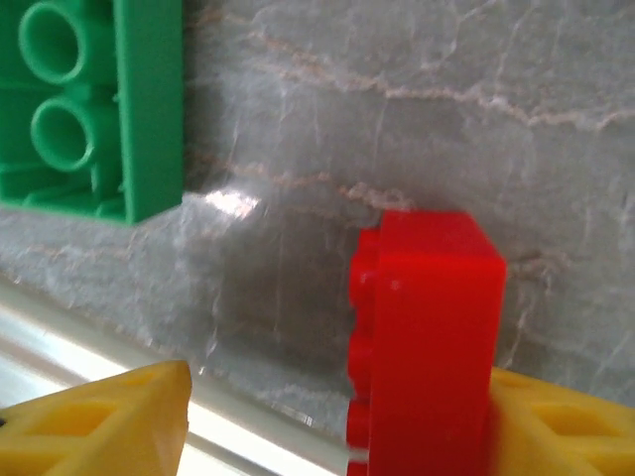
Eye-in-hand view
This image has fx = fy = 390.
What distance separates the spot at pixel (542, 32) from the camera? I'd say 73 mm.
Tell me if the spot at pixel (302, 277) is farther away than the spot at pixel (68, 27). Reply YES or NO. YES
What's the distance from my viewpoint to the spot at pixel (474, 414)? Around 65 mm.
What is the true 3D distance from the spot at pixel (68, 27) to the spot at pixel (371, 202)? Around 69 mm, point to point.
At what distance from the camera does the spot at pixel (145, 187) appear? 77 mm.
